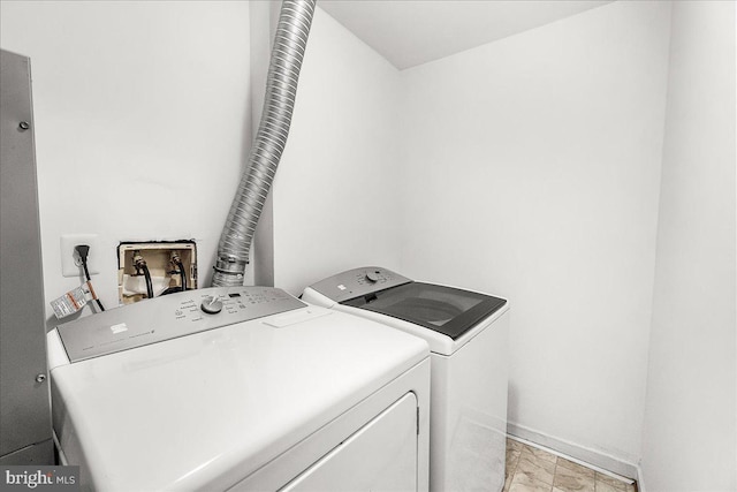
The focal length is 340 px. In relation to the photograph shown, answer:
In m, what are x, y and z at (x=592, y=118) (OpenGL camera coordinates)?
(1.04, 0.59, -1.58)

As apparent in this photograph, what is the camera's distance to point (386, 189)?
6.95 feet

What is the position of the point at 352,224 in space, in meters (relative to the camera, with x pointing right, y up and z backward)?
(-0.08, 0.12, -1.85)

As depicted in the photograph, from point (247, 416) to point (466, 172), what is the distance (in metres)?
1.73

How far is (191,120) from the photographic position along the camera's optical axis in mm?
1271

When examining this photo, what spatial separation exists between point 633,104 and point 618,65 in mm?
191

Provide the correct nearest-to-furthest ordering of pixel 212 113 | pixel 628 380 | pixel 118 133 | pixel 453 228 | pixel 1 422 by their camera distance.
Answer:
pixel 1 422, pixel 118 133, pixel 212 113, pixel 628 380, pixel 453 228

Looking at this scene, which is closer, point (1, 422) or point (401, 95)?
point (1, 422)

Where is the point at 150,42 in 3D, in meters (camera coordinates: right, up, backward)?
(-0.73, 0.68, -1.14)

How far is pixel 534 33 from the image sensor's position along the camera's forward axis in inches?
66.7

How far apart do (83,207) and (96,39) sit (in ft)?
1.66

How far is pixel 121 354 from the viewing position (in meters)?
0.78

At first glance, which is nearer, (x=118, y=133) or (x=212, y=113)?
(x=118, y=133)

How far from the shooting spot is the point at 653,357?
142cm

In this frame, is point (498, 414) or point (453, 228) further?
point (453, 228)

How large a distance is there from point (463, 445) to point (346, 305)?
592 mm

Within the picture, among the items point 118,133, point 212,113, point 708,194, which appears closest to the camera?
point 708,194

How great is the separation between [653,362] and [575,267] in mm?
484

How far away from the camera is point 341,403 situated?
2.14 ft

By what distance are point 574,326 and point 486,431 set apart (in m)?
0.78

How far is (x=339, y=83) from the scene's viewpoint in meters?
1.71

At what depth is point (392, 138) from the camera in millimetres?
2160

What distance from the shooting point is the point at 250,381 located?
663 mm
